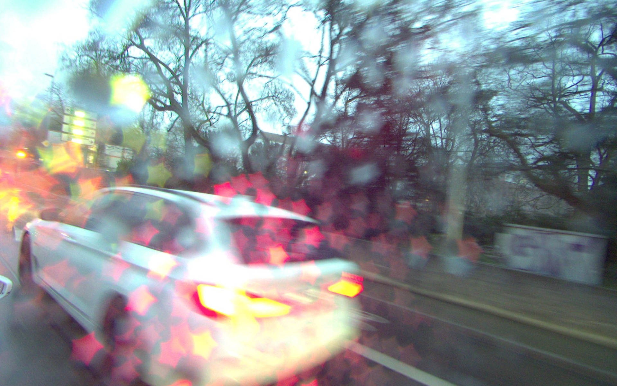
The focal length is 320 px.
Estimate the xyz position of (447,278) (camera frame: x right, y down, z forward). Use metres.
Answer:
(2.49, 1.34, 5.75)

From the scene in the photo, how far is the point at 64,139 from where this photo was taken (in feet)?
67.0

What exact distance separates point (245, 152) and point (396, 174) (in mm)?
8437

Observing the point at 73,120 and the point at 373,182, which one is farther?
the point at 73,120

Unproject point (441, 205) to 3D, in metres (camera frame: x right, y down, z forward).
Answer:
(3.33, 0.09, 8.02)

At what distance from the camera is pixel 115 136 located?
22.1 m

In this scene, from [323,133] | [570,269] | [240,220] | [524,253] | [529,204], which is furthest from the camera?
[529,204]

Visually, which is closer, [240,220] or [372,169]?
[240,220]

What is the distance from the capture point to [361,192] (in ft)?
28.3

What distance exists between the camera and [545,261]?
5.74 meters

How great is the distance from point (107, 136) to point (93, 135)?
83 cm

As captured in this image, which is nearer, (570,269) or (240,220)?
(240,220)

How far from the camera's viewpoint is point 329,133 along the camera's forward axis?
372 inches

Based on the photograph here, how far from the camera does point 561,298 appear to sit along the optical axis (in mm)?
4723

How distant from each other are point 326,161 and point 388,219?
7.96 ft

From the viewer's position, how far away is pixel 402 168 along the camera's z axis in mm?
9034

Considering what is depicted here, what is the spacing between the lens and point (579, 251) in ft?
17.9

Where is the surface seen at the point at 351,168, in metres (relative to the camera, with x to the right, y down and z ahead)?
(1.14, -0.89, 8.81)

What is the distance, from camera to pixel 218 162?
72.8ft

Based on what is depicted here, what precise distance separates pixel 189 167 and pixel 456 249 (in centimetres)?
1184

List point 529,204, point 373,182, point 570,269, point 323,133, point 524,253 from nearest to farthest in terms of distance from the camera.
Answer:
1. point 570,269
2. point 524,253
3. point 373,182
4. point 323,133
5. point 529,204

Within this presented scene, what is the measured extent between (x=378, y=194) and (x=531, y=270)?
3.83m

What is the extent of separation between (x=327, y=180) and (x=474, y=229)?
22.8 feet
